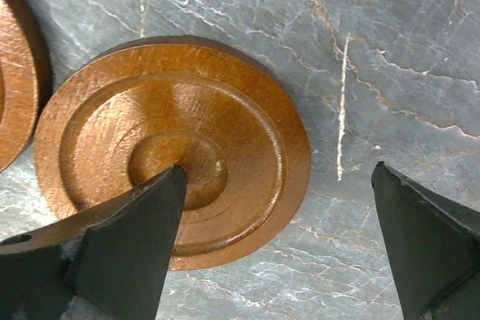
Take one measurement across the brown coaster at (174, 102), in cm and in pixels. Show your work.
Real size ≈ 10.6 cm
Opposite edges: (57, 91), (299, 204)
Size in pixels = √((299 − 57)² + (204 − 91)²) = 267 px
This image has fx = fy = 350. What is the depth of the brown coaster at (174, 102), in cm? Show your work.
Distance = focal length × real size ÷ size in pixels = 350 × 10.6 ÷ 267 = 13.9 cm
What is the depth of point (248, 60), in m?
0.14
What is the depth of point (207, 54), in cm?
12.3
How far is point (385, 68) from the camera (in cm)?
14.7
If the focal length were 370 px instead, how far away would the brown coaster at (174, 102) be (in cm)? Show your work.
Distance = focal length × real size ÷ size in pixels = 370 × 10.6 ÷ 267 = 14.7 cm
